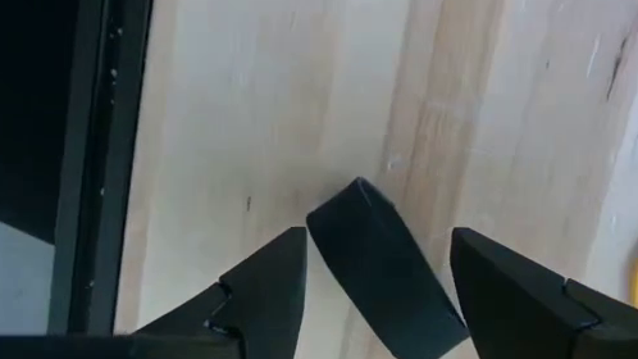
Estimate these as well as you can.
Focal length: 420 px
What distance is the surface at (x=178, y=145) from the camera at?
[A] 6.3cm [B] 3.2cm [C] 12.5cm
C
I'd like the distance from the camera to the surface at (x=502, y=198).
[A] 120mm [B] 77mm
A
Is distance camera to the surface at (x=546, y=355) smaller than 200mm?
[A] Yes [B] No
A
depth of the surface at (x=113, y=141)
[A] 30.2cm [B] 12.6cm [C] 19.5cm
B
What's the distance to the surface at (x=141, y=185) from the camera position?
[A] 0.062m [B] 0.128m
B
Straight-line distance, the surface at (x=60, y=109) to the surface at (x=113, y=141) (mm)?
21mm
